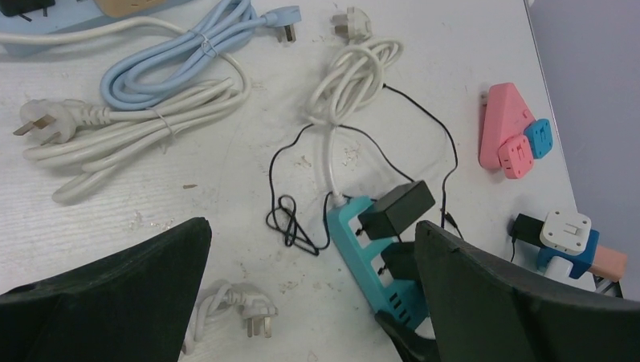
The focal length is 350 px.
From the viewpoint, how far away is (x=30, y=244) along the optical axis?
261 mm

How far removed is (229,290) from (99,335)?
251mm

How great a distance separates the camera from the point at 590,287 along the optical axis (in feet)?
2.19

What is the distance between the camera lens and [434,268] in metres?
0.12

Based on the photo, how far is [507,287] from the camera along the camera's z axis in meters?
0.08

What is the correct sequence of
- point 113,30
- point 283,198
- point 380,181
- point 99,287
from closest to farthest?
point 99,287 → point 113,30 → point 283,198 → point 380,181

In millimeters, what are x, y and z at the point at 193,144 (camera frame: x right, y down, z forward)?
(-121, -35, 333)

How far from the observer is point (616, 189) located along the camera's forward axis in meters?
0.68

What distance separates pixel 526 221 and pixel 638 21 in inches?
17.07

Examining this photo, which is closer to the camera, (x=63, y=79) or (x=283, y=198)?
(x=63, y=79)

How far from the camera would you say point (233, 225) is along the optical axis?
0.34 metres

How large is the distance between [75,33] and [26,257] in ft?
0.58

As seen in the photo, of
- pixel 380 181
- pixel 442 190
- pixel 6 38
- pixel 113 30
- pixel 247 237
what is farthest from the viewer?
pixel 442 190

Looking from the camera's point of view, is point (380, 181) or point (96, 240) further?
point (380, 181)

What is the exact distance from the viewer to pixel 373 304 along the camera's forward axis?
15.29 inches

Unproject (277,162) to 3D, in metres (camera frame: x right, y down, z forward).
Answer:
(-0.045, -0.020, 0.374)

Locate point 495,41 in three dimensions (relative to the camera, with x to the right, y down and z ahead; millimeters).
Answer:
(317, -253, 625)

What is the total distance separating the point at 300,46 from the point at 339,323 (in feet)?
1.05

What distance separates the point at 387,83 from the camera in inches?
18.61

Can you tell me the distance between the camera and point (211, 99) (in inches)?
12.96

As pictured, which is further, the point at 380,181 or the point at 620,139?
the point at 620,139

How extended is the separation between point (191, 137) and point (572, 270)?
557mm

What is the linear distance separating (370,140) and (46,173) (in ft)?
1.09
